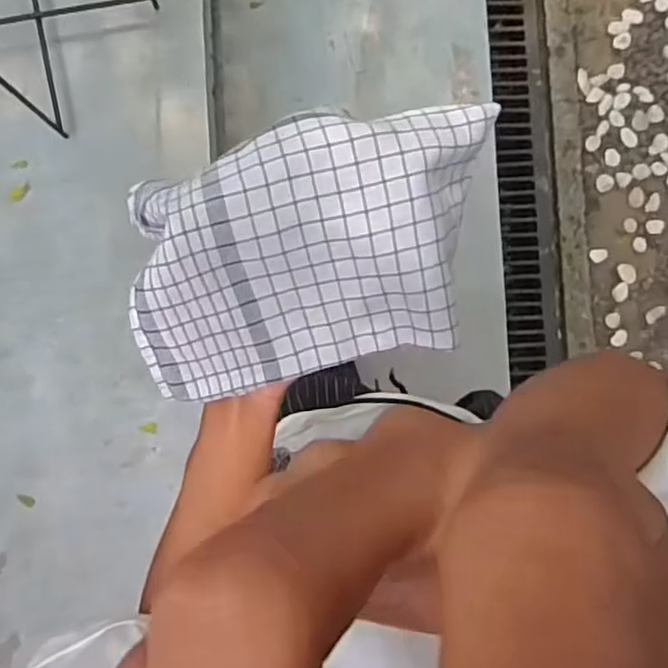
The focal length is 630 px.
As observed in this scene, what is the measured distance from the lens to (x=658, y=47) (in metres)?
1.845

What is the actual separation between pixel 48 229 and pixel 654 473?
118.6 cm

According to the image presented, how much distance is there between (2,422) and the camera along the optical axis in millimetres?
1176

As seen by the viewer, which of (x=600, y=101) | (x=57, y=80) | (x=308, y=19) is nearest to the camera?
(x=57, y=80)

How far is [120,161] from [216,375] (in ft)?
3.139

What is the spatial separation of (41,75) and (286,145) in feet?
3.469

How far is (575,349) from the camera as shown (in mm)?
1787

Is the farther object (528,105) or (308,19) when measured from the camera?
(528,105)

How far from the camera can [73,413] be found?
1234mm

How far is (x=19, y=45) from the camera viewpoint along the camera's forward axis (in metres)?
1.201

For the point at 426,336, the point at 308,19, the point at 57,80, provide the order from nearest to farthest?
the point at 426,336, the point at 57,80, the point at 308,19

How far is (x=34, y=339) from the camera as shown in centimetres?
120.4

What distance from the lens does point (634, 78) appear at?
1850mm

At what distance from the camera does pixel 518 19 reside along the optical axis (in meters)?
1.893

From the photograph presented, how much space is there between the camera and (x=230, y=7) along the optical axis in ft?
5.027

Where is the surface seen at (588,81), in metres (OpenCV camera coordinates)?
(0.748, -0.740, 1.850)

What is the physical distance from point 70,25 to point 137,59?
0.471 feet

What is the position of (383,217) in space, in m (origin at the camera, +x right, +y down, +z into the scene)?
(0.029, -0.069, 0.373)

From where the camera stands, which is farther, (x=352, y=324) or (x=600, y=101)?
(x=600, y=101)

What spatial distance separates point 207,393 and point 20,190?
3.228 ft

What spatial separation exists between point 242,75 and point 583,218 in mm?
1029

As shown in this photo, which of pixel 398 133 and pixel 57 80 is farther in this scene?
pixel 57 80

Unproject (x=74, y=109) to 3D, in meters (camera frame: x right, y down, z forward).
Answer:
(-0.497, -0.431, 1.210)
